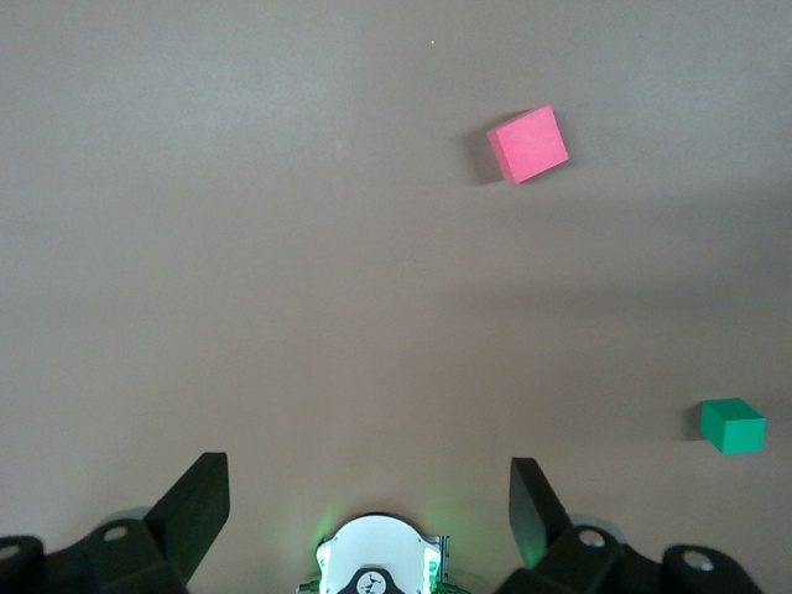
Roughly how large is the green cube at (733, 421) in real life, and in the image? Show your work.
Actual size ~ 7.1 cm
Edge pixels: (733, 399), (733, 453)
Apparent size = 453 - 399 = 54 px
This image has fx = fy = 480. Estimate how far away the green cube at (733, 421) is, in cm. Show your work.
Distance from the camera = focal length * actual size / apparent size = 480 * 7.1 / 54 = 63.1 cm
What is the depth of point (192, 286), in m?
0.607
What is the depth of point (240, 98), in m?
0.537
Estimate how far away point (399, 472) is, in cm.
68.8
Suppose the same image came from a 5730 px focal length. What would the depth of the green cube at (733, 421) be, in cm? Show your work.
Distance from the camera = focal length * actual size / apparent size = 5730 * 7.1 / 54 = 753.4 cm
